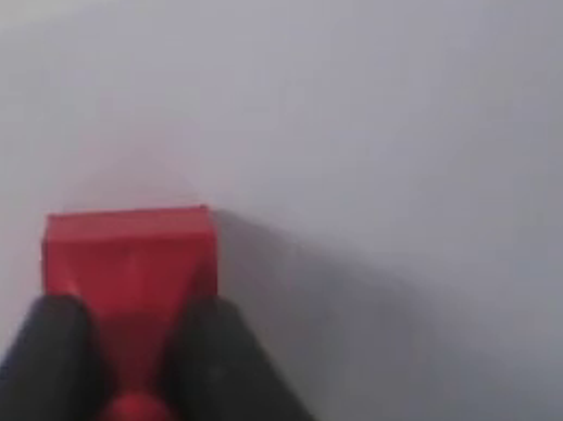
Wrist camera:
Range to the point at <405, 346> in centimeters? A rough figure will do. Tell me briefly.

Maybe 15 cm.

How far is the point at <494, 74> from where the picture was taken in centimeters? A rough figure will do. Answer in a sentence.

It's 15 cm away.

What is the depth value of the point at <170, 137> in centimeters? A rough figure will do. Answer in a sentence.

It's about 14 cm away.

